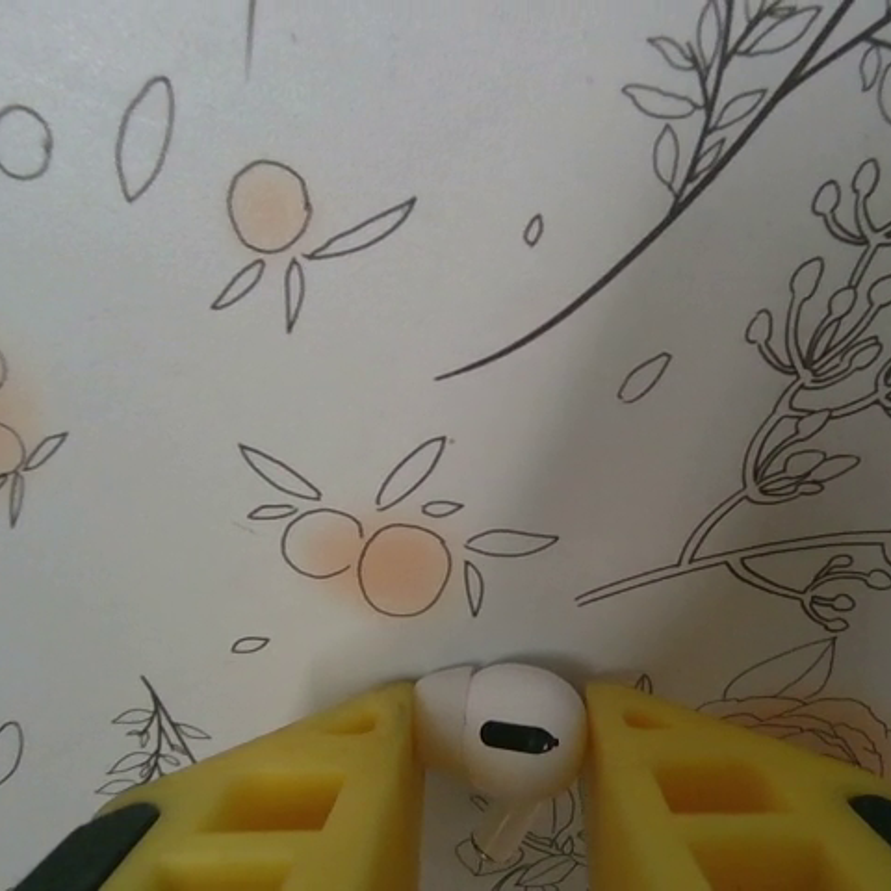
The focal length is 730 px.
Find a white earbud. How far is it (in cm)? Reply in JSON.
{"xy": [503, 724], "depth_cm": 8.2}
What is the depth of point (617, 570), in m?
0.087
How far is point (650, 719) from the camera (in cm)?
8.1
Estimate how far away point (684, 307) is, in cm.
7.5
